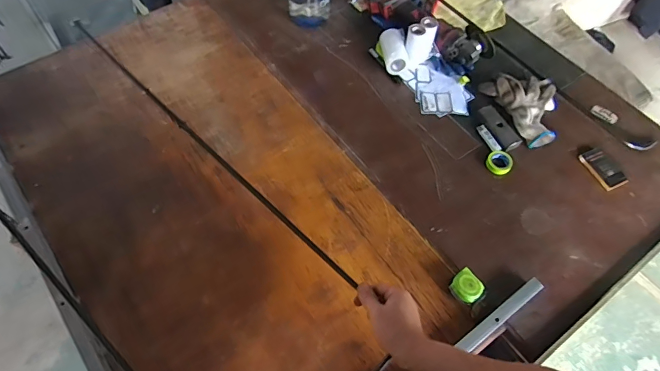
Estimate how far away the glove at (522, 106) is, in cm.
97.7
